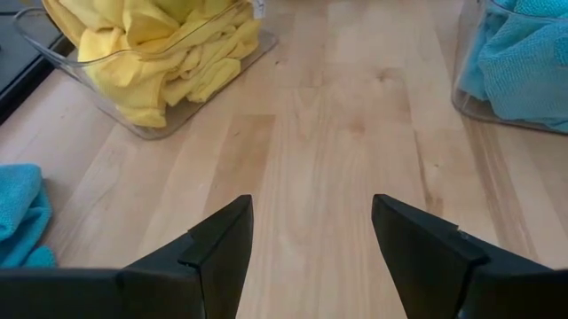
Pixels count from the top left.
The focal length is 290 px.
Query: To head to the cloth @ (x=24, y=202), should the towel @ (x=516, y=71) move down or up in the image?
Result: down
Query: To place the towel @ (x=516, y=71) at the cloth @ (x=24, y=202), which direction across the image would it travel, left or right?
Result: left
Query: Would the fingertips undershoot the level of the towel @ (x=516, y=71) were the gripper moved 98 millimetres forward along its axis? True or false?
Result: true
